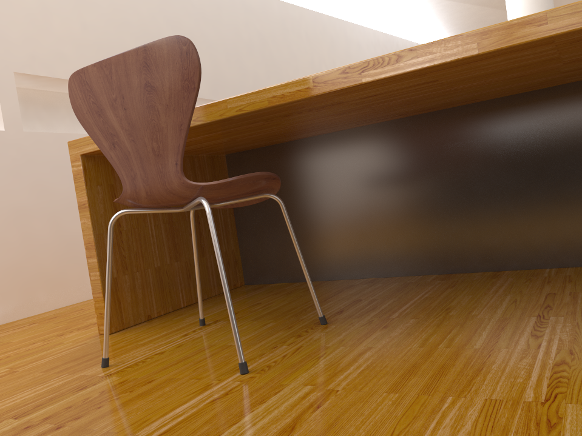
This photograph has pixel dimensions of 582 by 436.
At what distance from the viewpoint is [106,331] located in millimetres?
1280

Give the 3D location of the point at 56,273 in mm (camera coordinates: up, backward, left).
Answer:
(-250, -2421, 1049)

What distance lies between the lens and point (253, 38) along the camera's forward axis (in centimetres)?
405

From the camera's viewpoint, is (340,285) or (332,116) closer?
(332,116)

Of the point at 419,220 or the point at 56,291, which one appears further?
the point at 56,291

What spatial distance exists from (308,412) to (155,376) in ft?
1.47

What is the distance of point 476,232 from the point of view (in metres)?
1.78

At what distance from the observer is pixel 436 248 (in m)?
1.85

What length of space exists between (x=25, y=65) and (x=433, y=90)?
1.88m

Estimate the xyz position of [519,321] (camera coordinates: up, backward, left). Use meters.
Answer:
(-0.22, -1.15, -0.49)

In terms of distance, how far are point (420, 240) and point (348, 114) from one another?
0.55 metres

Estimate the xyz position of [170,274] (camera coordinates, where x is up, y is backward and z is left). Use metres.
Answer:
(-0.20, -1.91, 0.43)

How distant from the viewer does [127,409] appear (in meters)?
0.97

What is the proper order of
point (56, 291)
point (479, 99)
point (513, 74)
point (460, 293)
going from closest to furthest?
point (513, 74), point (460, 293), point (479, 99), point (56, 291)

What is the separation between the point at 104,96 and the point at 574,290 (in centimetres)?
123

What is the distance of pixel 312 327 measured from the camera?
1379 millimetres

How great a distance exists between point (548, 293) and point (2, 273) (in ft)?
6.64

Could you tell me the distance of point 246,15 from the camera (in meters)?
3.99

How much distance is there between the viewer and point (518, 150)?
1692 mm

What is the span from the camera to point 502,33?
1015 millimetres

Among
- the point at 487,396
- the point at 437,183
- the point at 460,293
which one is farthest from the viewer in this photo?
the point at 437,183

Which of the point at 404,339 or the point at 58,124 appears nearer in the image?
the point at 404,339

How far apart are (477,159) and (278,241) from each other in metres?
0.83
